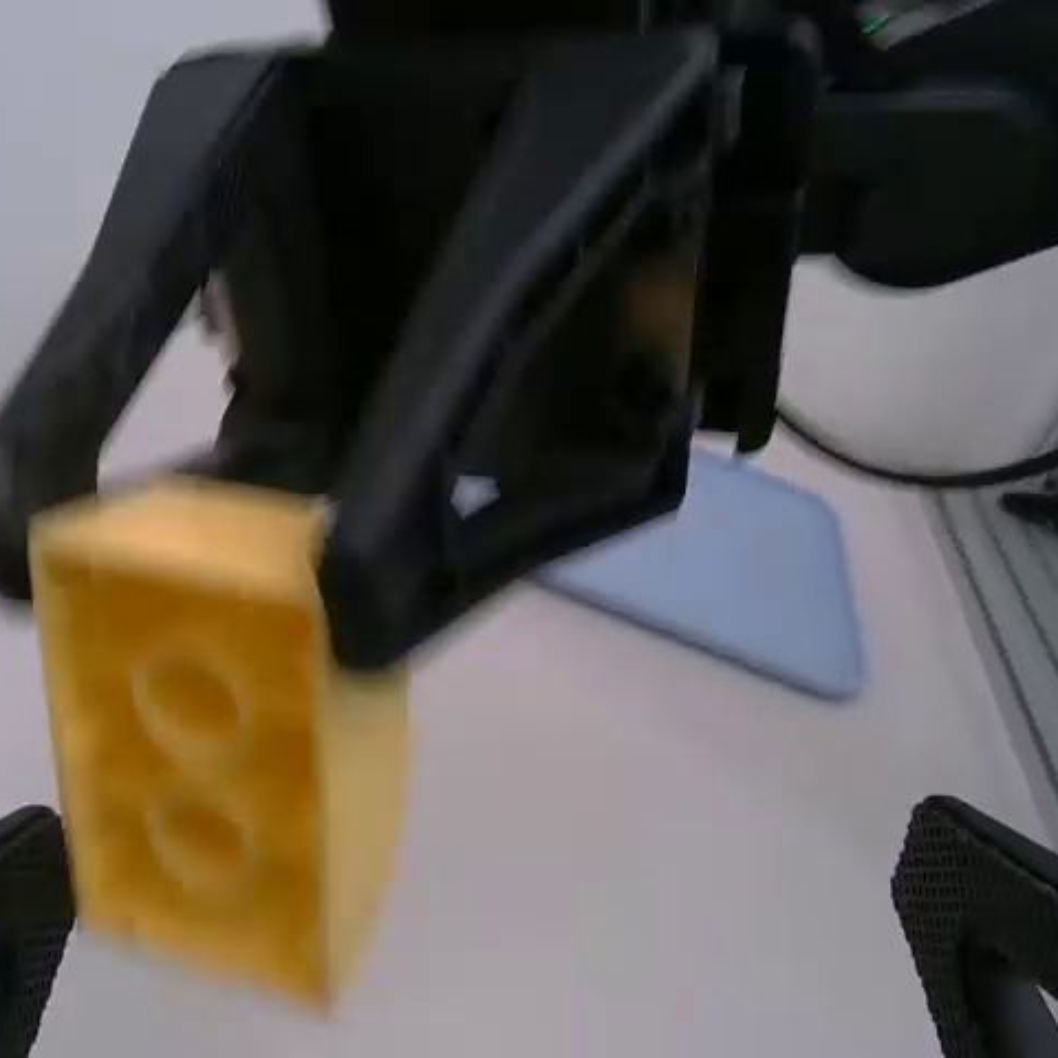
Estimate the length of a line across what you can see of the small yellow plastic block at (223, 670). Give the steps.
Physical size ≈ 4.9 cm
Edges: (202, 484), (261, 986)
Size in pixels = √((261 - 202)² + (986 - 484)²) = 505 px
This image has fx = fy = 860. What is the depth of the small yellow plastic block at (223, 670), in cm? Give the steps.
Depth = focal length × physical size / size in pixels = 860 × 4.9 / 505 = 8.3 cm
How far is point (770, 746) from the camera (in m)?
0.490
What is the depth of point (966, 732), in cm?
55.5
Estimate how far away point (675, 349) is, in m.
0.117
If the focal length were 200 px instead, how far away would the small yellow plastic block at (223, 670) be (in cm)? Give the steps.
Depth = focal length × physical size / size in pixels = 200 × 4.9 / 505 = 1.9 cm
